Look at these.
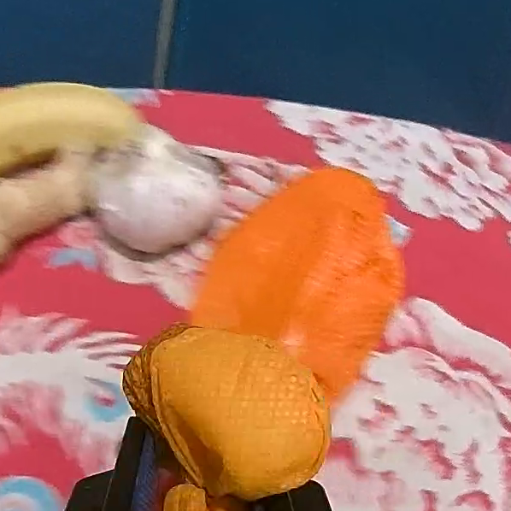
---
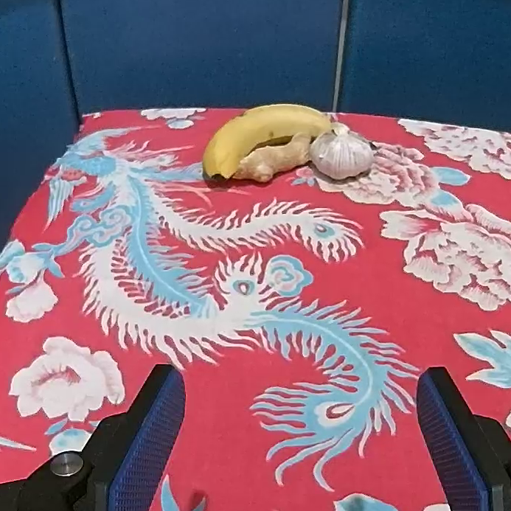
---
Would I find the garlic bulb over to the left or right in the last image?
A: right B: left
A

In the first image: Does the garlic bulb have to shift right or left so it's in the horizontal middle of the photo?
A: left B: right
B

